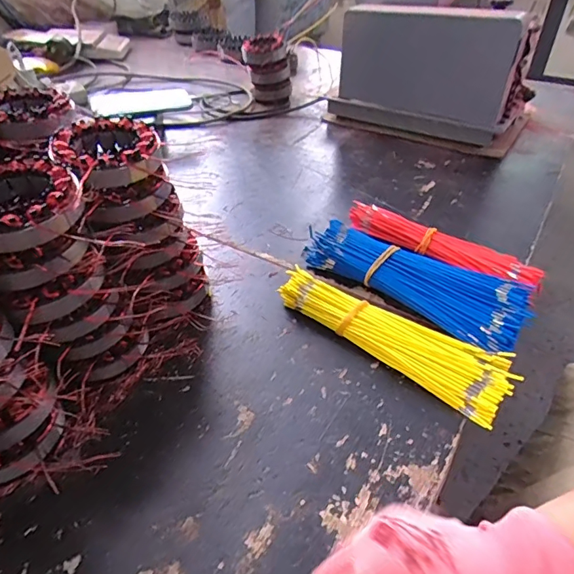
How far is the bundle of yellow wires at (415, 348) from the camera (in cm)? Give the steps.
Opposite edges: (295, 265), (509, 396)
True size ≈ 25.2 cm
Size in pixels = √((509 - 295)² + (396 - 265)²) = 251 px
Focal length ≈ 460 px
Distance = focal length · true size / size in pixels = 460 · 25.2 / 251 = 46.2 cm
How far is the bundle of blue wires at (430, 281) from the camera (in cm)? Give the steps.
Opposite edges: (304, 247), (525, 324)
True size ≈ 26.3 cm
Size in pixels = √((525 - 304)² + (324 - 247)²) = 234 px
Distance = focal length · true size / size in pixels = 460 · 26.3 / 234 = 51.7 cm
